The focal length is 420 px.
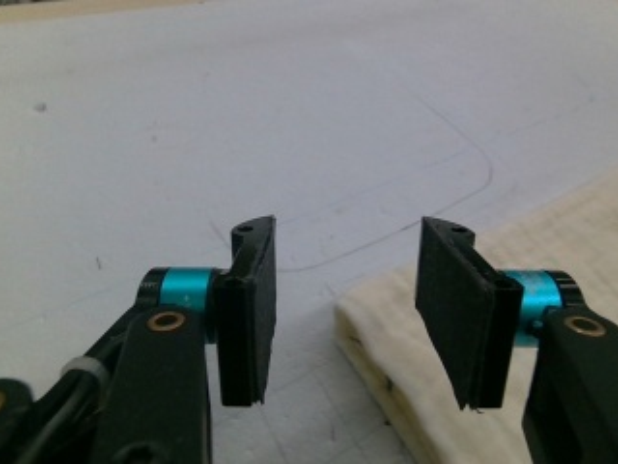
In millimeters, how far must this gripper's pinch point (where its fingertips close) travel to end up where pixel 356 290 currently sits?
39

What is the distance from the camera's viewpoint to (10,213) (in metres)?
0.157

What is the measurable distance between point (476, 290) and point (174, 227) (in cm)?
12.1

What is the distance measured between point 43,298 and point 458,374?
12.9cm

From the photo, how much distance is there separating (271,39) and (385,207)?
0.156m

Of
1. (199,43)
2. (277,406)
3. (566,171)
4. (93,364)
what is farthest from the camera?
(199,43)

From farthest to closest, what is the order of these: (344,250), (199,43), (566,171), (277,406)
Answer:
(199,43), (566,171), (344,250), (277,406)

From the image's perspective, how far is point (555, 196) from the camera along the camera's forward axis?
0.204m

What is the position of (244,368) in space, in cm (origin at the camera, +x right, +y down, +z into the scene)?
(-1.2, 2.4, 7.5)

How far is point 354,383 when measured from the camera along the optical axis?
0.131m

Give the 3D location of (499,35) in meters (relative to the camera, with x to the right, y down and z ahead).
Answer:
(0.148, -0.152, 0.324)

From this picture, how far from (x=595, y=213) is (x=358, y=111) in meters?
0.128

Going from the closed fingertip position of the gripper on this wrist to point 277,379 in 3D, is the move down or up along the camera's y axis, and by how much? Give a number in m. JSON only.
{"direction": "down", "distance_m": 0.038}

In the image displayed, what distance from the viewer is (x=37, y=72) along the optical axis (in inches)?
8.57

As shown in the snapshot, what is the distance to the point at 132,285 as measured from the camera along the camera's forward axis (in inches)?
5.65

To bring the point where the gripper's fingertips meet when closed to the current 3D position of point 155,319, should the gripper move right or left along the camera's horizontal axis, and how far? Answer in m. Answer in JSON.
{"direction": "left", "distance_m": 0.035}

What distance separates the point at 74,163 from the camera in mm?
178

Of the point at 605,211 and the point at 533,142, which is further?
the point at 533,142

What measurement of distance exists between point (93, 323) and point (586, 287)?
184 mm

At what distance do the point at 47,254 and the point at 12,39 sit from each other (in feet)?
0.543

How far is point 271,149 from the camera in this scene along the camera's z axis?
0.200m

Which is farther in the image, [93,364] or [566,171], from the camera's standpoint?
[566,171]

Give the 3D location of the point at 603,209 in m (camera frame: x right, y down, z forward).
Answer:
(0.143, -0.011, 0.202)

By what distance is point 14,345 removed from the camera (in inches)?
4.94

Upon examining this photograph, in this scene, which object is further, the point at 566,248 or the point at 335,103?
the point at 335,103

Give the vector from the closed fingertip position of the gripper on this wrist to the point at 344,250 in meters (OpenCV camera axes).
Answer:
(0.005, 0.000, 0.052)

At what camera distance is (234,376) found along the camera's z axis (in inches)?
2.96
